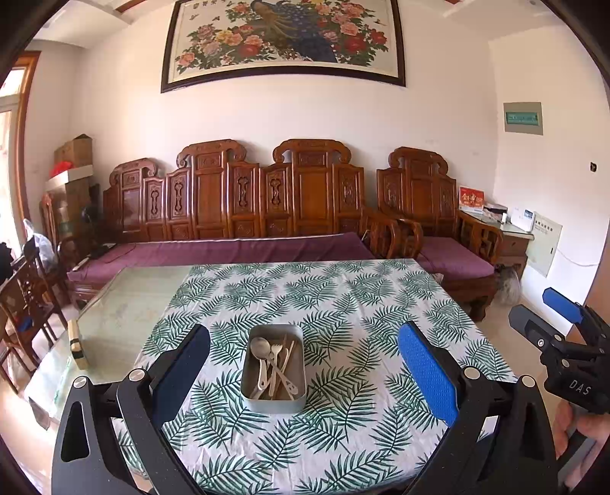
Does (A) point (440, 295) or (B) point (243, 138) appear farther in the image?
(B) point (243, 138)

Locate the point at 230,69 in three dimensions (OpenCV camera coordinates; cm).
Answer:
(-50.5, -129.8, 115.5)

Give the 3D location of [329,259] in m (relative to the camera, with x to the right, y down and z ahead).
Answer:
(0.124, 0.001, 1.182)

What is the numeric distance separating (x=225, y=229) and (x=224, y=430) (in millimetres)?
1340

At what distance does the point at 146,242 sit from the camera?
1469 mm

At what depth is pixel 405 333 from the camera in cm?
10.6

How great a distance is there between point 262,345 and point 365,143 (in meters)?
1.47

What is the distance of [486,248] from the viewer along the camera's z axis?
3.981 feet

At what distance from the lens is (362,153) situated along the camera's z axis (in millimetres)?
1471

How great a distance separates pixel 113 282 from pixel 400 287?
1.15 meters

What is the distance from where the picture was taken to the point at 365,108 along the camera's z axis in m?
1.34

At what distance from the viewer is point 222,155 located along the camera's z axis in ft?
4.55

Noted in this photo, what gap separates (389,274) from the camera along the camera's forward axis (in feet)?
2.78

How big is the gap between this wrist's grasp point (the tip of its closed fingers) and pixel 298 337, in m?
0.43

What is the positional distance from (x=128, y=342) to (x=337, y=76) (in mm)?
1807

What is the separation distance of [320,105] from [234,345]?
4.926ft

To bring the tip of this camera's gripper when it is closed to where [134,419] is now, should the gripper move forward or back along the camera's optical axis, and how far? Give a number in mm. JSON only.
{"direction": "back", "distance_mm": 86}

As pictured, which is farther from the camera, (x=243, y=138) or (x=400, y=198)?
(x=400, y=198)

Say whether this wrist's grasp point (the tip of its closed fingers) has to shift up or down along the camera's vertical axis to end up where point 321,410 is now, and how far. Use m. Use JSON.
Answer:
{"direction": "down", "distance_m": 0.251}

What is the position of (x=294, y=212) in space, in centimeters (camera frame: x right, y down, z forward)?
(-6.9, -30.6, 150.6)

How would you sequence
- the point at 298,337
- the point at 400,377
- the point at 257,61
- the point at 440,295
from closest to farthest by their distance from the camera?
the point at 400,377 → the point at 298,337 → the point at 440,295 → the point at 257,61

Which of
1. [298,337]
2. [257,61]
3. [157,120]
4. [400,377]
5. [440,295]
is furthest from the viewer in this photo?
[157,120]

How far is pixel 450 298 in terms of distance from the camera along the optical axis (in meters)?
0.69

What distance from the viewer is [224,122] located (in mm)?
1331

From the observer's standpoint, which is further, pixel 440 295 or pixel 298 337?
pixel 440 295

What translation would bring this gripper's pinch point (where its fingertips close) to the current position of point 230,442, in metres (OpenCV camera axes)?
(-0.130, 0.285, 0.170)

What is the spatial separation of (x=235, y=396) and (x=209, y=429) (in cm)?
9.2
